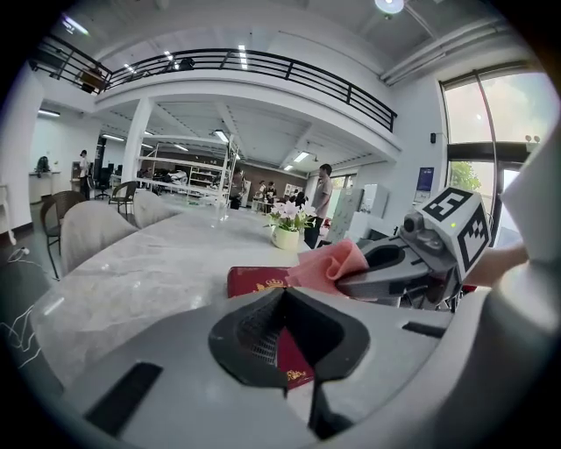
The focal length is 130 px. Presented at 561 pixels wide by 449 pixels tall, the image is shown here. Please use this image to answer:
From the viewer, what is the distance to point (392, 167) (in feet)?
7.822

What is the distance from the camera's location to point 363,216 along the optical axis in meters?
2.521

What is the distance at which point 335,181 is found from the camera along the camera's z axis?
181.66 inches

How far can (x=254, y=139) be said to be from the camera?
3840 millimetres

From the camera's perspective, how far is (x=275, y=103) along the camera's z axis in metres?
1.697

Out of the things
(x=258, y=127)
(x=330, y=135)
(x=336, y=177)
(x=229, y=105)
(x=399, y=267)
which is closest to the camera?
(x=399, y=267)

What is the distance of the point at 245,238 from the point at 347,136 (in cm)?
273.7

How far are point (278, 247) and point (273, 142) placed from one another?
419.3cm

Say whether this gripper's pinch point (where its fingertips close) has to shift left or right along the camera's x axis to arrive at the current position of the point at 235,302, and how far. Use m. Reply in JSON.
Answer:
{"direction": "left", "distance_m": 0.038}

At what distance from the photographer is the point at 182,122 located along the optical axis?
2.871 meters

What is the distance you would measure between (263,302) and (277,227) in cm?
47.3

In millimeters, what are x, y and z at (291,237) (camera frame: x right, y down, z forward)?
(44, 58, 539)

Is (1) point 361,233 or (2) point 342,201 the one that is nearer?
(1) point 361,233

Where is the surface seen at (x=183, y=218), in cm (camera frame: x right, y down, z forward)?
(-47.9, -2.1, 57.0)

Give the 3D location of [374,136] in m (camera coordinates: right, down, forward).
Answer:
(1.898, -1.753, 2.059)

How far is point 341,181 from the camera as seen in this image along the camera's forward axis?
14.131 feet

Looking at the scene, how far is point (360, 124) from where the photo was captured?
196.6 cm

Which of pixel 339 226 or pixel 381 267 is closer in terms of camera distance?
pixel 381 267

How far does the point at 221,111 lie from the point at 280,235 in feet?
10.807

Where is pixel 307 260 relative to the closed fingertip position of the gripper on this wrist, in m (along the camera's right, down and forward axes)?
(0.024, -0.009, 0.044)

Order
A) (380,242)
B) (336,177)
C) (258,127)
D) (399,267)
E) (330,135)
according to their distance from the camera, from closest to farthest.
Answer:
(399,267)
(380,242)
(330,135)
(258,127)
(336,177)

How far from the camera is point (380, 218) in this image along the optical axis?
246.9 centimetres

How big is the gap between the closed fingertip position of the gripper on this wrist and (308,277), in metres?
0.044

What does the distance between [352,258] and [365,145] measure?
10.128 feet

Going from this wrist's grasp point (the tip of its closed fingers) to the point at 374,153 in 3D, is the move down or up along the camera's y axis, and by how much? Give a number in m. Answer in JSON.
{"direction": "up", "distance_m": 1.588}

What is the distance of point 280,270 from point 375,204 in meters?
2.999

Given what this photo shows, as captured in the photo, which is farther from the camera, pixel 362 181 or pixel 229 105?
pixel 362 181
